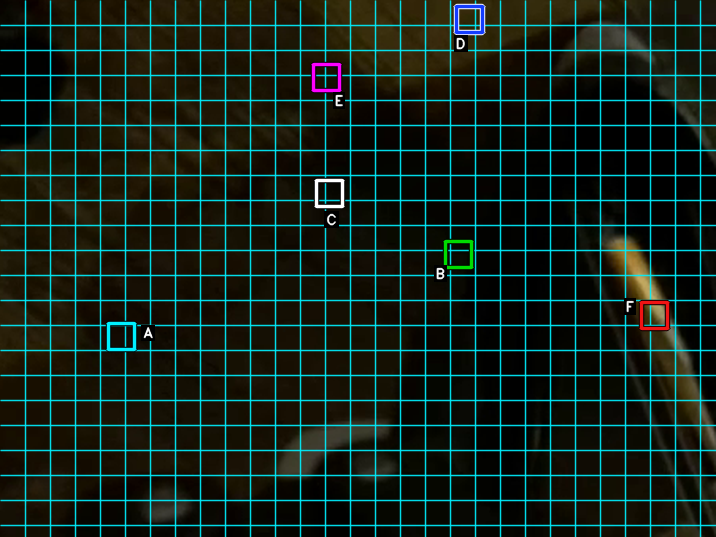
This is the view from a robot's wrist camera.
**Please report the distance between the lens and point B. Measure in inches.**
9.8

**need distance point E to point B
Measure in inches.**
1.8

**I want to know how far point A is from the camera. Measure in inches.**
10.1

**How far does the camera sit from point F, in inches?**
8.8

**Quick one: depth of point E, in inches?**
9.5

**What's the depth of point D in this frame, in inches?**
9.3

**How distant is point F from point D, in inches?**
2.8

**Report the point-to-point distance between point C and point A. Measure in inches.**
2.1

